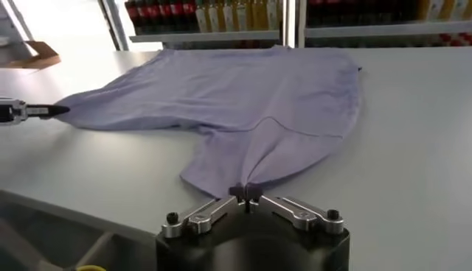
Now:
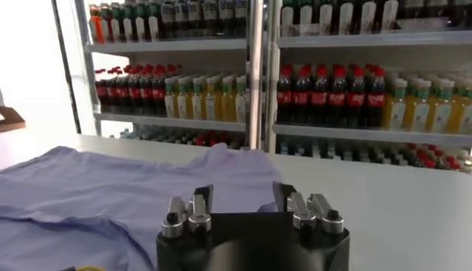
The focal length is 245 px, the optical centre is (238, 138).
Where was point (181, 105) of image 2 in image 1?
[213, 18]
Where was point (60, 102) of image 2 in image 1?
[85, 31]
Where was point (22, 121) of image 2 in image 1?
[56, 55]
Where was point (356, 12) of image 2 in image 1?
out of view
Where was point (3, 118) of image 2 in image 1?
[37, 53]
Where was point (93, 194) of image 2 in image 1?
[186, 86]
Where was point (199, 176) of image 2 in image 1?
[260, 69]
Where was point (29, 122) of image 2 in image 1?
[62, 55]
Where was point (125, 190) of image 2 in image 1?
[208, 82]
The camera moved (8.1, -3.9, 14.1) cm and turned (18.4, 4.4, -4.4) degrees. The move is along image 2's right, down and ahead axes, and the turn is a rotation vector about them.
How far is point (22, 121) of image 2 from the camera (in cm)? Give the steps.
Match in image 1: (56, 55)
Lens distortion: small
Without the rotation = (56, 55) rotated by (-18.4, -4.4, 4.4) degrees = (42, 120)
Disparity in x = 42 - 22 = 20 px
Pixels from centre = 42 - 238 = -196 px
Depth = (focal length * move right - pixels from centre * move ahead) / disparity = (245 * 8.1 - (-196) * 14.1) / 20 = (1984.5 - (-2763.6)) / 20 = 4748.1 / 20 = 237.4 cm
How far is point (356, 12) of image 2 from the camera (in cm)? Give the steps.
Match in image 1: out of view, so can't triangulate
Depth ~ 91.9 cm
